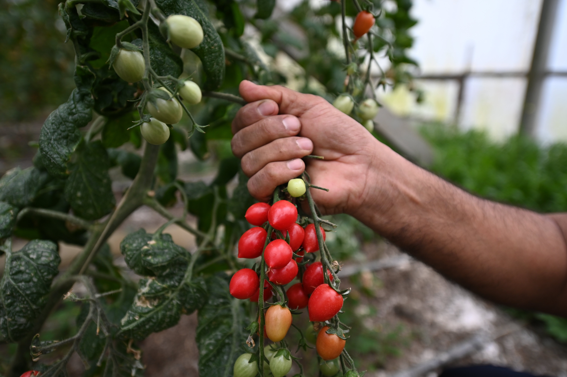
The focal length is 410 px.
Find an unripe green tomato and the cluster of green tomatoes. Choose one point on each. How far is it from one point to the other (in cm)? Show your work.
Unripe green tomato: pixel (185, 30), depth ≈ 29.8 cm
Cluster of green tomatoes: pixel (163, 100), depth ≈ 30.6 cm
Gap across the image ≈ 5.2 cm
Depth gap = 30.6 - 29.8 = 0.8 cm
Straight-line distance = √(gap across the image² + depth gap²) = √(5.2² + 0.8²) = 5.3 cm
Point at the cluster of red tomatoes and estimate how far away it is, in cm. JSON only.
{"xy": [286, 272], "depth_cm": 31.5}
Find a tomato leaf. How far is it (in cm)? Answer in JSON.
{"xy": [66, 126], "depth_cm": 36.3}
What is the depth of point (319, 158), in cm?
45.1
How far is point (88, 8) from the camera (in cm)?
32.7
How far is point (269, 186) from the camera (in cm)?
40.2
